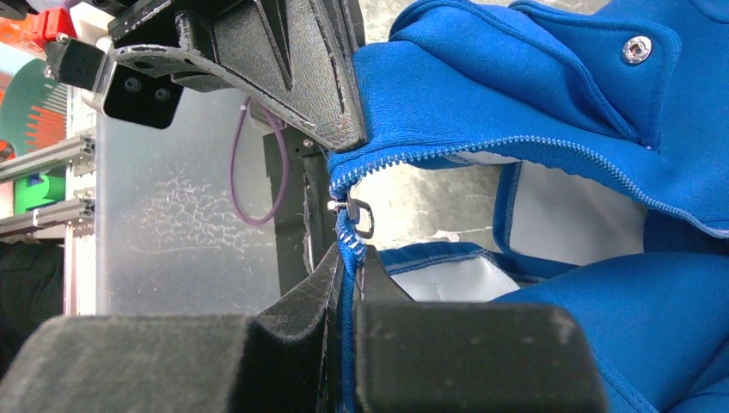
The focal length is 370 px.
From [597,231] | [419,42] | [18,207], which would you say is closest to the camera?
[419,42]

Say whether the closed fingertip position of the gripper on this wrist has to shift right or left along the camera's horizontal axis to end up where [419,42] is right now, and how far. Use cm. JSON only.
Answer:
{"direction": "right", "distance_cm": 2.5}

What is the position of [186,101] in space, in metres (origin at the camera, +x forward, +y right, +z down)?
(0.632, -0.316, -0.175)

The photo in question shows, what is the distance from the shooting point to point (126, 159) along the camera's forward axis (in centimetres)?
66.6

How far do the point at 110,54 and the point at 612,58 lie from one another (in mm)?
247

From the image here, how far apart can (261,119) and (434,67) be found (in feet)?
1.537

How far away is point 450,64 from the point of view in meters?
0.154

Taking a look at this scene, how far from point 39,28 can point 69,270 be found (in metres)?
0.676

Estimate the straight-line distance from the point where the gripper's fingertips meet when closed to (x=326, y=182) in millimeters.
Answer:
379

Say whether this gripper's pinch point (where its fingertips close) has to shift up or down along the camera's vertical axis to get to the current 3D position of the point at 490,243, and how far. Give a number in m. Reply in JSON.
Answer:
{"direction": "down", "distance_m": 0.027}

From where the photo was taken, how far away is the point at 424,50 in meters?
0.149

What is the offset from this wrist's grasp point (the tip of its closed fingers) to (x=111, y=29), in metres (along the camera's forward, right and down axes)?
(0.010, -0.106, -0.094)

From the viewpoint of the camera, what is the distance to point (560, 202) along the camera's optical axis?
1.367ft

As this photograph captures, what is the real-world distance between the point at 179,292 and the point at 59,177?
1.284 ft

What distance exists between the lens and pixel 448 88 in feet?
0.484

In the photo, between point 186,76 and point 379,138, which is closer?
point 379,138

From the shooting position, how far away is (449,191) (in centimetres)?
46.4

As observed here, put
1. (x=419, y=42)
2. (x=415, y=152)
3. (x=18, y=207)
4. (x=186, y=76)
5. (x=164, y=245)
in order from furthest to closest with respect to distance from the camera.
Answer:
(x=18, y=207)
(x=164, y=245)
(x=186, y=76)
(x=419, y=42)
(x=415, y=152)

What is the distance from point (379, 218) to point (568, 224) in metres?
0.223

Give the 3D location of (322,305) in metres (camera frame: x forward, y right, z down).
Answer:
(0.083, -0.011, 0.022)

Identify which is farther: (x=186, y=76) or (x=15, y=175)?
(x=15, y=175)

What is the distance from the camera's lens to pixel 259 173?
0.560m

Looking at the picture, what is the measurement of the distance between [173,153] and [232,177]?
0.138 metres

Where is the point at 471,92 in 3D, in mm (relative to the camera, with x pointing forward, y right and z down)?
(152, 41, -46)

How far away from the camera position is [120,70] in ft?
0.634

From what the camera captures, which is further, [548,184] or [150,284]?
[150,284]

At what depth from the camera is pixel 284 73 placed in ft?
0.463
